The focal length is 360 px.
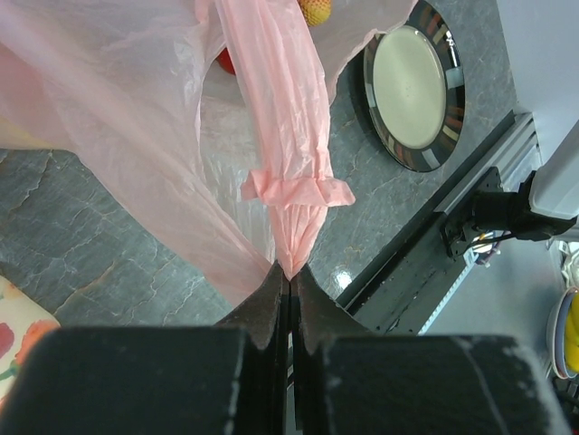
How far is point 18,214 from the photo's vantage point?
0.239 metres

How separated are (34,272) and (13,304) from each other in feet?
0.126

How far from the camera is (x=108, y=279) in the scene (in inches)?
10.78

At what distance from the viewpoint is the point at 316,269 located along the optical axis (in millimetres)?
400

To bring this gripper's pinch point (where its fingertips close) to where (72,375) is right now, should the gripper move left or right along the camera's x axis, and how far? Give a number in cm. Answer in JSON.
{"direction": "left", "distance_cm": 1.8}

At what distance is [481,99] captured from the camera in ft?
1.998

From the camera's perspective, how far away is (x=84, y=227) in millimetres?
262

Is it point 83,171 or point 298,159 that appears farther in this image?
point 83,171

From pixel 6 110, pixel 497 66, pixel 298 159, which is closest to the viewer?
pixel 298 159

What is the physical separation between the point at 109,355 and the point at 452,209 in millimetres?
588

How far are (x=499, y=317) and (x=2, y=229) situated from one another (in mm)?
766

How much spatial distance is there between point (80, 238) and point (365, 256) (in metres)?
0.313

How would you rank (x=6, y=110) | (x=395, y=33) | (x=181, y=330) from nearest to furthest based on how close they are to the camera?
(x=181, y=330) → (x=6, y=110) → (x=395, y=33)

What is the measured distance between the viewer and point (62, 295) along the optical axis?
25.6 centimetres

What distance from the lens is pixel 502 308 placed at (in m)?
0.686

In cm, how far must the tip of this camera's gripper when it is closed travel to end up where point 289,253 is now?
2.3

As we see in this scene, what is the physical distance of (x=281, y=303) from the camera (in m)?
0.099

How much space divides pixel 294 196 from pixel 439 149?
0.429 metres

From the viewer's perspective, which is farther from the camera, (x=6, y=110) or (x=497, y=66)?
(x=497, y=66)

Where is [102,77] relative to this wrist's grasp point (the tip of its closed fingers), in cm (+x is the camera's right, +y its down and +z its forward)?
(-12.4, -11.1, 8.0)

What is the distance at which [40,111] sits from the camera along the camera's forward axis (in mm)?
235

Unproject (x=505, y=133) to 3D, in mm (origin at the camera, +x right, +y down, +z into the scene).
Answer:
(409, -165, 681)

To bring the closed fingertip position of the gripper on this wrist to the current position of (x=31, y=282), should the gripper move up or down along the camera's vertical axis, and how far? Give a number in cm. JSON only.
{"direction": "down", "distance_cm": 2.6}

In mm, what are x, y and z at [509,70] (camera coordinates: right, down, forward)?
(412, -284, 671)

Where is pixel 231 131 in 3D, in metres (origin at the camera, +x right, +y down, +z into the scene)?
(-0.059, -0.080, 0.327)

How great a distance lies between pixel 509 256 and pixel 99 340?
80.0 cm

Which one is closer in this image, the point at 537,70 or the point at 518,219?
the point at 518,219
